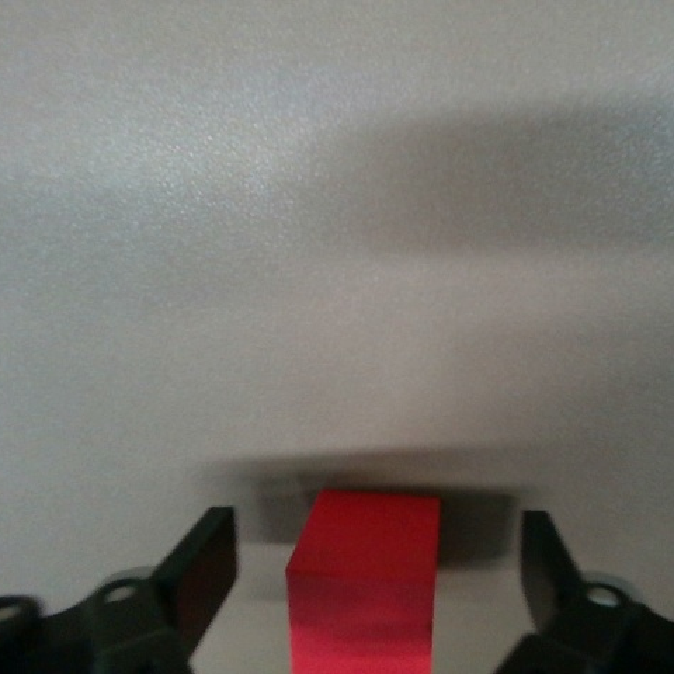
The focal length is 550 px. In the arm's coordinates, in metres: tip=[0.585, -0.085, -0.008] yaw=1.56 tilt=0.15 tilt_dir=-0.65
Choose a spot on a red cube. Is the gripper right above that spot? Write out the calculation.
Red cube: at (362, 580)
Going straight down, the gripper lands at: (377, 548)
Gap right in the picture: about 0.004 m
Gap up in the picture: about 0.021 m (as if seen from straight overhead; perspective puts the point's pixel below the landing spot)
Picture right, in the arm's axes = (cos(yaw), sin(yaw)) = (cos(1.56), sin(1.56)) = (0.011, 1.000)
Picture up, in the arm's axes = (-sin(yaw), cos(yaw)) = (-1.000, 0.011)
Move = gap right * picture right + gap up * picture up = 0.004 * (0.011, 1.000) + 0.021 * (-1.000, 0.011) = (-0.021, 0.004) m
Goal = tip + move = (0.585, -0.085) + (-0.021, 0.004) = (0.564, -0.081) m
Distance to move = sqrt((-0.021)^2 + 0.004^2) = 0.021 m
Lined up (within 0.02 m)? 0.021 >= 0.02, so no
